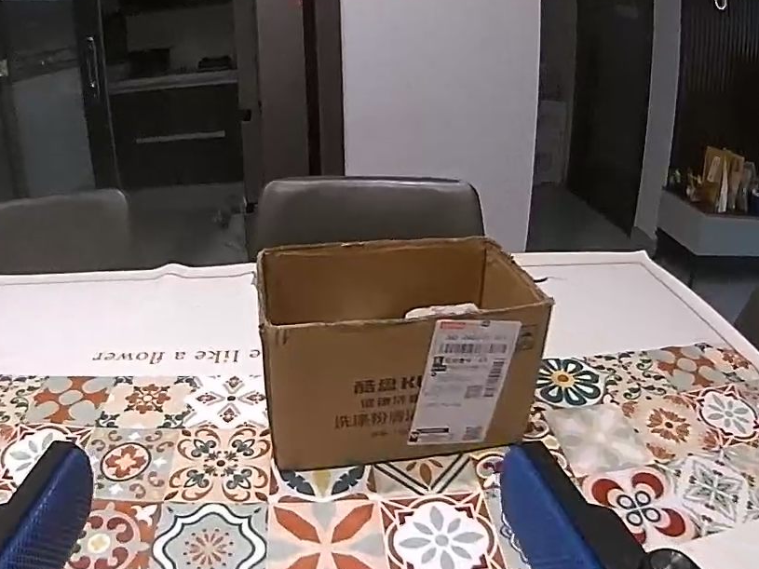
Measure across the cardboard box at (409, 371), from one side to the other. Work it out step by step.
True size ≈ 20.6 cm
Edge pixels: (401, 241), (415, 456)
Size in pixels = √((415 - 401)² + (456 - 241)²) = 215 px
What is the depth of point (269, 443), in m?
0.524
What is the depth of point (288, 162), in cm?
181.3
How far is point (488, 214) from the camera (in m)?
1.707
